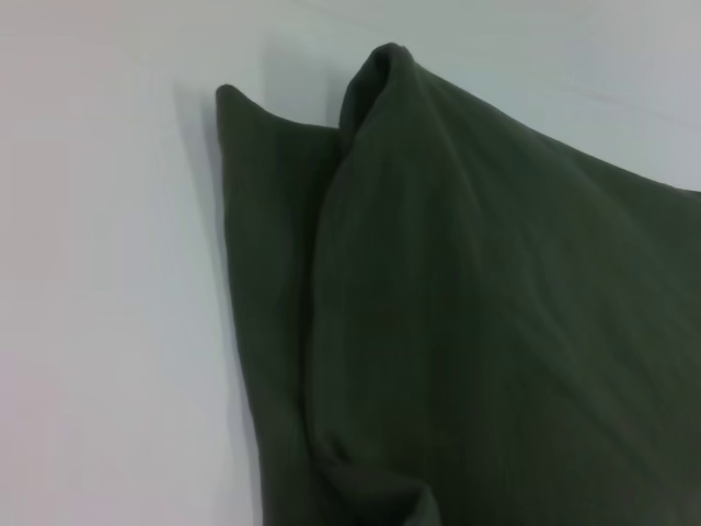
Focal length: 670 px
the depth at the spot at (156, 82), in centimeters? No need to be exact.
26 cm
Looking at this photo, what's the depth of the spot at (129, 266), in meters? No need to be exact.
0.22 m
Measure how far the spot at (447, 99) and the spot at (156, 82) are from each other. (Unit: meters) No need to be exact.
0.12 m
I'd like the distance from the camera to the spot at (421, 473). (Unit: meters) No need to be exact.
0.21 m
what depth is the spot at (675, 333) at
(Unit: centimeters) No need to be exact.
29 cm
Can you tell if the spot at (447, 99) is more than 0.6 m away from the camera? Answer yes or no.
no
